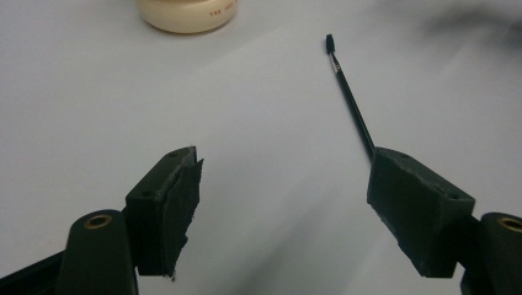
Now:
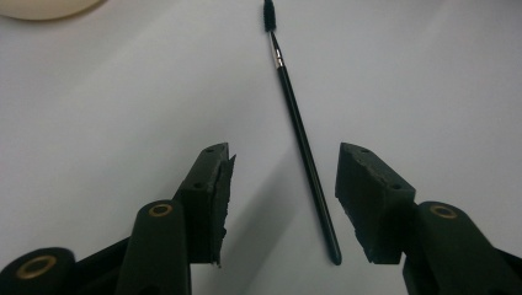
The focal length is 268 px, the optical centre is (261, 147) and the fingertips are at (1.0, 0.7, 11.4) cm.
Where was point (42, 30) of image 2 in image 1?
[176, 39]
